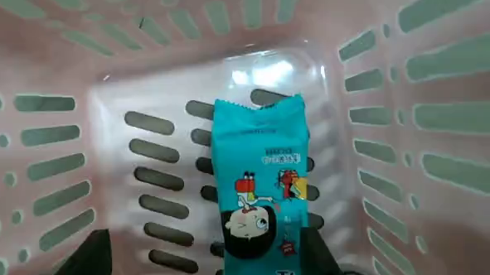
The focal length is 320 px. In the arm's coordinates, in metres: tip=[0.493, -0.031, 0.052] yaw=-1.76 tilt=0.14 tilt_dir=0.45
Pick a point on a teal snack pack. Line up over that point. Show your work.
Teal snack pack: pixel (261, 199)
Going straight down, the gripper lands at: (218, 204)
Gap right in the image ≈ 0.026 m
Gap up in the image ≈ 0.012 m
Image right, in the arm's axes = (cos(yaw), sin(yaw)) = (cos(-1.76), sin(-1.76)) = (-0.188, -0.982)
Image up, in the arm's axes = (-sin(yaw), cos(yaw)) = (0.982, -0.188)
Move = gap right × image right + gap up × image up = 0.026 × (-0.188, -0.982) + 0.012 × (0.982, -0.188) = (0.007, -0.028) m
Target = tip + move = (0.493, -0.031) + (0.007, -0.028) = (0.500, -0.059) m
Length of the move = √(0.007² + (-0.028)²) = 0.029 m
Already lined up (within 0.02 m)? 0.029 ≥ 0.02, so no
